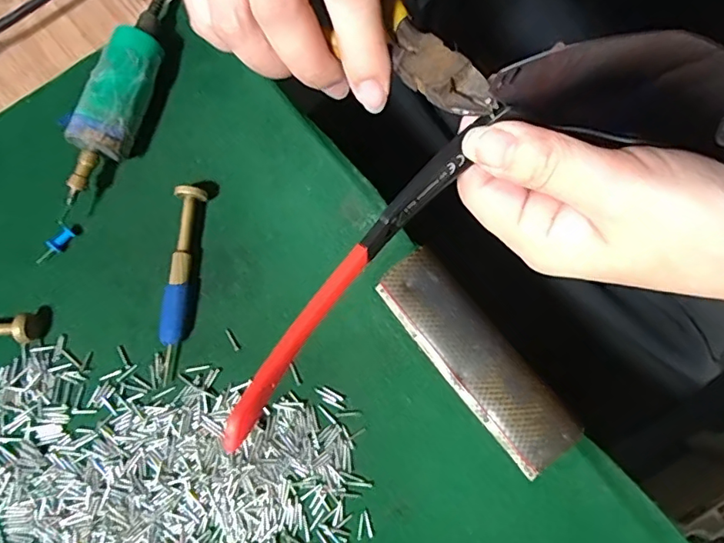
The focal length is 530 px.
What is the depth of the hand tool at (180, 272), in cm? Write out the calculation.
Opposite edges: (192, 185), (169, 379)
Real span across the view ≈ 9.7 cm
Span in pixels = √((192 - 169)² + (379 - 185)²) = 195 px
Depth = focal length × real span / span in pixels = 530 × 9.7 / 195 = 26.4 cm
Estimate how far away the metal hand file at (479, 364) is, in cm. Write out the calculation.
Opposite edges: (396, 263), (558, 457)
Real span across the view ≈ 12.4 cm
Span in pixels = √((558 - 396)² + (457 - 263)²) = 253 px
Depth = focal length × real span / span in pixels = 530 × 12.4 / 253 = 26.0 cm
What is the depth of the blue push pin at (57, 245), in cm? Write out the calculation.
Opposite edges: (36, 262), (75, 229)
Real span across the view ≈ 2.6 cm
Span in pixels = √((75 - 36)² + (262 - 229)²) = 51 px
Depth = focal length × real span / span in pixels = 530 × 2.6 / 51 = 27.0 cm
